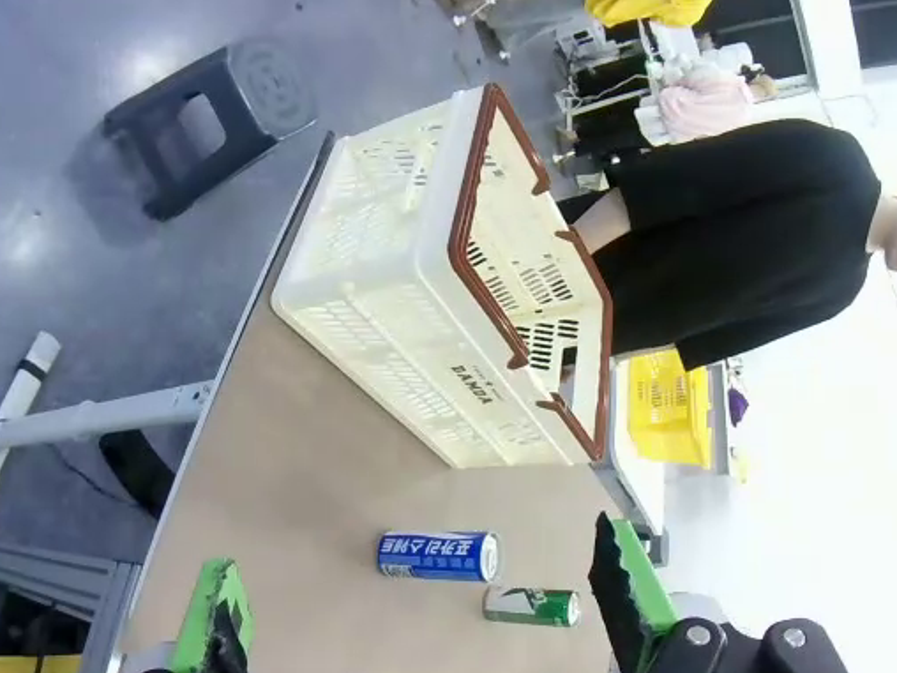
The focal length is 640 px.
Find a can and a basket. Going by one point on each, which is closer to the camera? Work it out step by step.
Can: at (465, 557), depth ~ 63.0 cm
Basket: at (438, 278), depth ~ 46.6 cm
Comparison: 46.6 < 63.0
Closer to the camera: basket
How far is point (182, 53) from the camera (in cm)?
149.1
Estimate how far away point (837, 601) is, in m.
2.478
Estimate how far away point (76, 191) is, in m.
1.254
